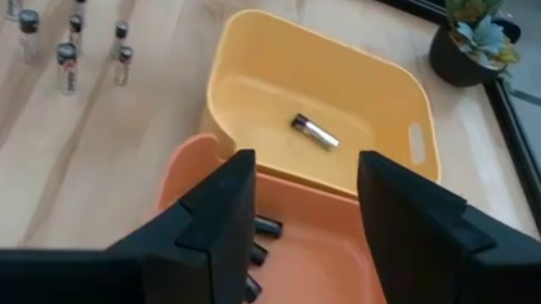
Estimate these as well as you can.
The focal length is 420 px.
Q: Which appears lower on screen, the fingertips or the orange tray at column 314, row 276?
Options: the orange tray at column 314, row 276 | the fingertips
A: the orange tray at column 314, row 276
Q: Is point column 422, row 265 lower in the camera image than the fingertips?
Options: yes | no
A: yes
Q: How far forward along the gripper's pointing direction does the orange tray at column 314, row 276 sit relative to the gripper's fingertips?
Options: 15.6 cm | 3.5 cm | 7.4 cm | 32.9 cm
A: 15.6 cm
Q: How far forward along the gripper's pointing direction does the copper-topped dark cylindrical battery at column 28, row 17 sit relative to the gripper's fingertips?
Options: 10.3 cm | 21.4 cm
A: 21.4 cm
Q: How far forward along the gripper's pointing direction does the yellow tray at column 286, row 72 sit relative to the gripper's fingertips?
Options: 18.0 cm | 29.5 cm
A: 29.5 cm
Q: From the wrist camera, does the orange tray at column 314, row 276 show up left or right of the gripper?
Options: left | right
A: right
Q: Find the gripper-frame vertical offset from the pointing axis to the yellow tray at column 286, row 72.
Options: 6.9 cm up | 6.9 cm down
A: 6.9 cm down
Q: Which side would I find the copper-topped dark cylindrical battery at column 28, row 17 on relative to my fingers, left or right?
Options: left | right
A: left
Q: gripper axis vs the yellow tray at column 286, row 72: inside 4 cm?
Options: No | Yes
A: No
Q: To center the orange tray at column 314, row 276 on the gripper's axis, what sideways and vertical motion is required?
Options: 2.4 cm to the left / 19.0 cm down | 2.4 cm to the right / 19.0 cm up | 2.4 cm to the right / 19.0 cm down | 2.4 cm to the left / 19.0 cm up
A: 2.4 cm to the right / 19.0 cm down
